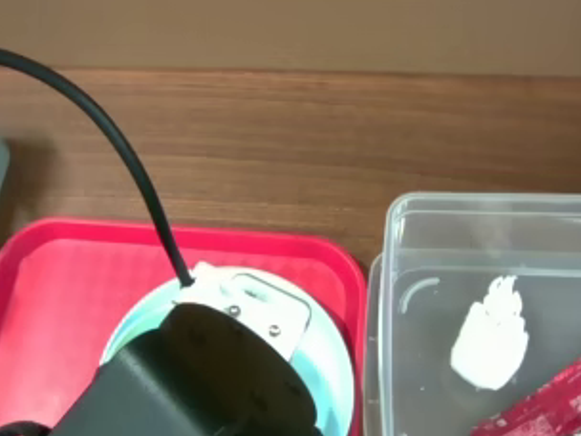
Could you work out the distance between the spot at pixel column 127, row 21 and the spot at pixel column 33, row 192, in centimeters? Approx. 17 cm
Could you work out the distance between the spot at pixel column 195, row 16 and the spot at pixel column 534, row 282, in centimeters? Approx. 35 cm
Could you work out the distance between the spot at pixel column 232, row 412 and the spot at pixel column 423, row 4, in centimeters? Approx. 43 cm
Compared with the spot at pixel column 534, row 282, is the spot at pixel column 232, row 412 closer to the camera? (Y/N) Y
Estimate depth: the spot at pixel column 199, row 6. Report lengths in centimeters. Approx. 53 cm
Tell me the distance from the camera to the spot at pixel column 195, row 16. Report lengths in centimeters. Approx. 54 cm
